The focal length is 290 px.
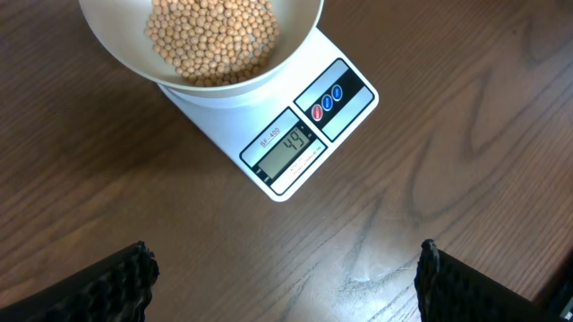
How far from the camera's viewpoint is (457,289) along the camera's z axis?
80mm

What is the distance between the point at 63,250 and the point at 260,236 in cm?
17.7

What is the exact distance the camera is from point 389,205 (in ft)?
0.974

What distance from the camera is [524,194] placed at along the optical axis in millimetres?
315

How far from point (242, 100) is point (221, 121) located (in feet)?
0.092

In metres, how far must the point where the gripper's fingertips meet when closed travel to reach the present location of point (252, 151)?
0.181

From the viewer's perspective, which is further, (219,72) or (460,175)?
(460,175)

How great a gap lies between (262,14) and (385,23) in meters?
0.146

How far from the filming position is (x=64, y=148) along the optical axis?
0.889 ft

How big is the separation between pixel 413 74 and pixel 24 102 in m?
0.392

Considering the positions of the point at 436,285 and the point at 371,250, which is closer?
the point at 436,285

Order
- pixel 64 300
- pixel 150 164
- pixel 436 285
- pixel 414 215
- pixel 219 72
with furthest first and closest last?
pixel 414 215 > pixel 150 164 > pixel 219 72 > pixel 436 285 > pixel 64 300

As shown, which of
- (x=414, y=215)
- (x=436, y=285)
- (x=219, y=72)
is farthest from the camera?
(x=414, y=215)

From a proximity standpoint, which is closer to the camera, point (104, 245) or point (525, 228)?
point (104, 245)

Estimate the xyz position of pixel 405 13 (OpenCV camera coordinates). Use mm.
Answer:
(132, -167, 327)

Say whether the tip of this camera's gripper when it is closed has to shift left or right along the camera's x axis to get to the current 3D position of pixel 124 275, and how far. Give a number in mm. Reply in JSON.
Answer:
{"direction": "left", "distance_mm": 47}

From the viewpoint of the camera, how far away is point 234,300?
0.269 metres

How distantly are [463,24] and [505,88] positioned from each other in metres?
0.088

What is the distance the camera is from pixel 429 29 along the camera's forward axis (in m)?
0.328

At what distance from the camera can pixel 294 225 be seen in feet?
0.931

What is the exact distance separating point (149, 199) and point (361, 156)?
0.696 ft

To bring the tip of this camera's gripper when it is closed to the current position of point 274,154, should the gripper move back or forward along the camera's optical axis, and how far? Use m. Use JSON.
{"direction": "forward", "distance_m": 0.176}

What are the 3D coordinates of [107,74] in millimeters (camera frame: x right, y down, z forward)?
(-178, -85, 284)

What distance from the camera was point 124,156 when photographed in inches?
10.85

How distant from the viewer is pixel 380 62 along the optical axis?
1.037ft

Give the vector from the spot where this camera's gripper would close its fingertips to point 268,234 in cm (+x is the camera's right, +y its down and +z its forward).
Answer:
(-1.9, 3.7, 18.5)

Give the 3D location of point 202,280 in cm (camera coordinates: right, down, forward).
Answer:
(-8.0, 11.1, 26.9)
